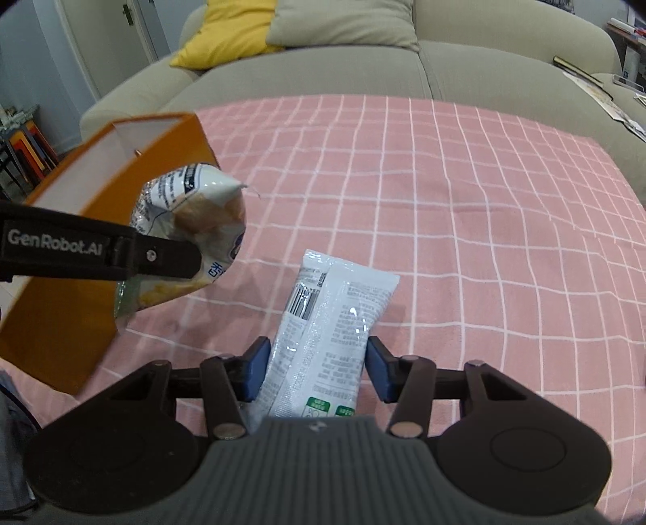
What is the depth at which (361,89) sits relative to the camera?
19.21 inches

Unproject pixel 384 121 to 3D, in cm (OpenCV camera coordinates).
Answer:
(9.3, -21.7, 38.8)

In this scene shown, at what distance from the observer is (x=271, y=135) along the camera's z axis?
404 millimetres

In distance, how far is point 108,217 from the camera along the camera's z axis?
204 mm

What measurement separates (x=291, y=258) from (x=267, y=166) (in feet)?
0.507

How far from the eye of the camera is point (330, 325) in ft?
0.456

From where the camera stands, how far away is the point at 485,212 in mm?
262

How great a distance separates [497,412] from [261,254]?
0.790 ft

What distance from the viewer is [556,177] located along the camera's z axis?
0.284m

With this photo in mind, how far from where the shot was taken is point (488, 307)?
0.679 feet

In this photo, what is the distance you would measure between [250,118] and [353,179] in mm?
266

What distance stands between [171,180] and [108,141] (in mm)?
351

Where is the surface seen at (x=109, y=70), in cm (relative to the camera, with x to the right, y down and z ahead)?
(-172.2, -165.3, 157.8)

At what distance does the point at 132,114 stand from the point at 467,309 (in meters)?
0.892

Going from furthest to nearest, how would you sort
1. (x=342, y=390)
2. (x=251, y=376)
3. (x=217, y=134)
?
1. (x=217, y=134)
2. (x=342, y=390)
3. (x=251, y=376)

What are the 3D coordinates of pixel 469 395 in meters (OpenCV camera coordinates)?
(0.041, 0.034, 0.071)

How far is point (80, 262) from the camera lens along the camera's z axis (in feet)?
0.251

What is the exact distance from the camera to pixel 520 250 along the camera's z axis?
0.231 m

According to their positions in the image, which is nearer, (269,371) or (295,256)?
(269,371)

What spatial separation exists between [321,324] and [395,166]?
247 mm

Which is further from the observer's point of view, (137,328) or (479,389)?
(137,328)

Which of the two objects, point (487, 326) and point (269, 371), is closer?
point (269, 371)

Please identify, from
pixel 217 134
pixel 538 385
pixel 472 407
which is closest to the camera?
pixel 472 407
